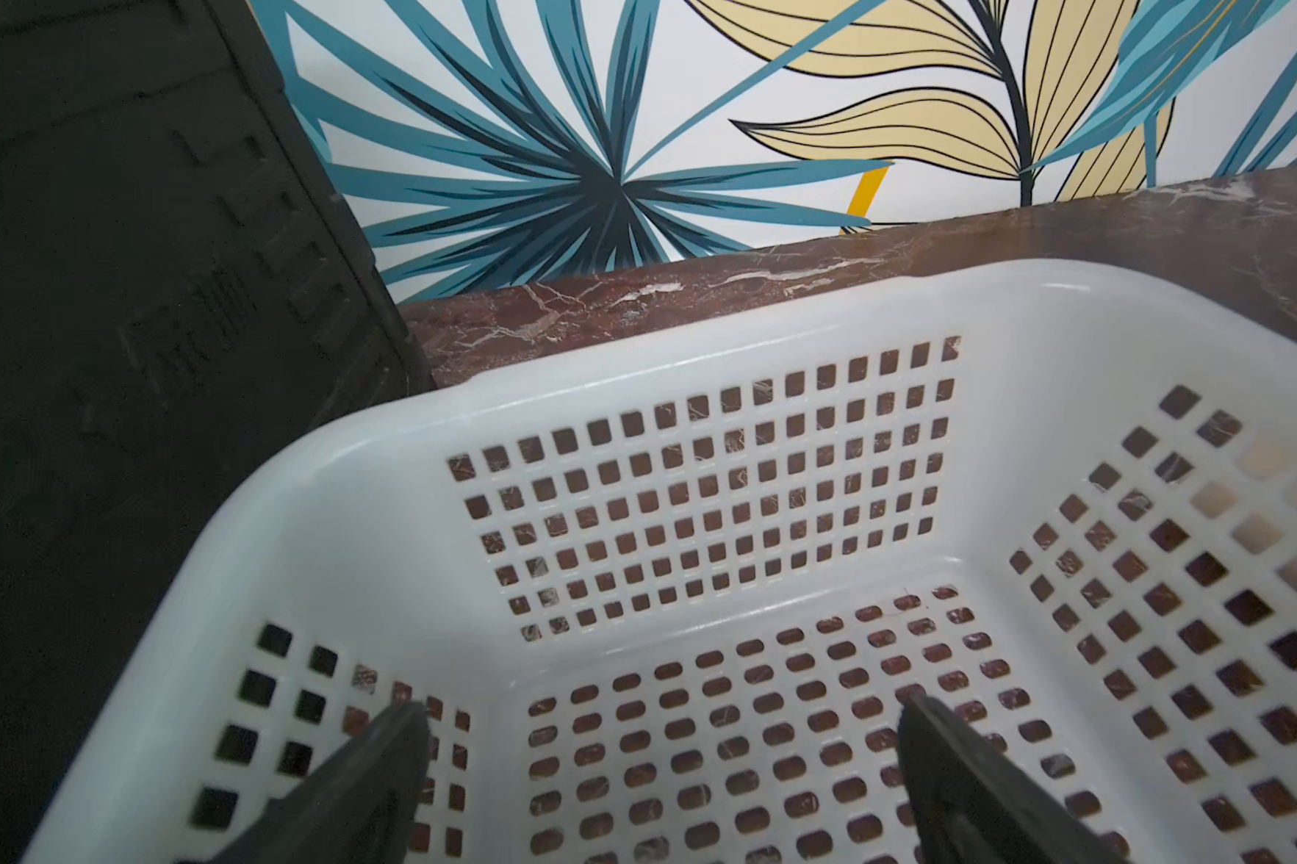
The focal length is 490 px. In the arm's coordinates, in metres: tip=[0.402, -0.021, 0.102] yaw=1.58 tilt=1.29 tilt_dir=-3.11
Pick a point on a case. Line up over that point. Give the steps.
Case: pixel (146, 305)
Spot straight below the gripper: (683, 823)
Error right in the picture ≈ -0.134 m
Error up in the picture ≈ 0.084 m
Picture right, in the arm's axes = (cos(yaw), sin(yaw)) = (cos(1.58), sin(1.58)) = (-0.009, 1.000)
Picture up, in the arm's axes = (-sin(yaw), cos(yaw)) = (-1.000, -0.009)
Move = error right · picture right + error up · picture up = -0.134 · (-0.009, 1.000) + 0.084 · (-1.000, -0.009) = (-0.083, -0.135) m
Target = tip + move = (0.402, -0.021) + (-0.083, -0.135) = (0.319, -0.156) m
Distance to move = √((-0.083)² + (-0.135)²) = 0.158 m
Lined up to begin with (within 0.02 m)? 0.158 ≥ 0.02, so no
